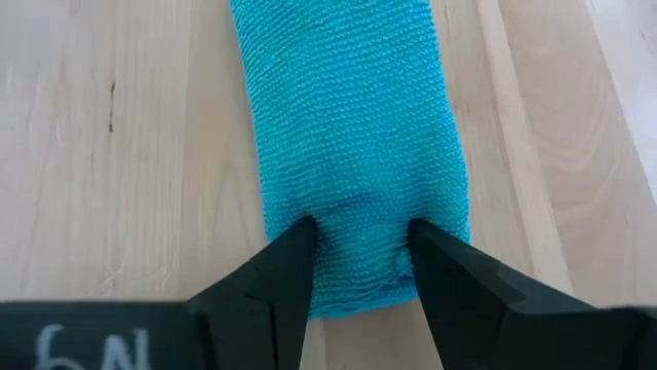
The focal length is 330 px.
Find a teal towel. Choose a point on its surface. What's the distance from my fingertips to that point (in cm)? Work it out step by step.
Where the fingertips would meet: pixel (360, 242), depth ≈ 10.9 cm
Teal towel: pixel (349, 113), depth ≈ 10.8 cm
Ahead = object depth − fingertip depth = 10.8 − 10.9 = -0.1 cm
Right of the fingertips ≈ -0.4 cm
Down from the fingertips ≈ -4.2 cm
Distance = √(ahead² + right² + down²) = √((-0.1)² + (-0.4)² + (-4.2)²) = 4.2 cm
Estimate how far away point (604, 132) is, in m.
0.149
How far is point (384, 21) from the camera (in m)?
0.110
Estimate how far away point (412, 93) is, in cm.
11.0
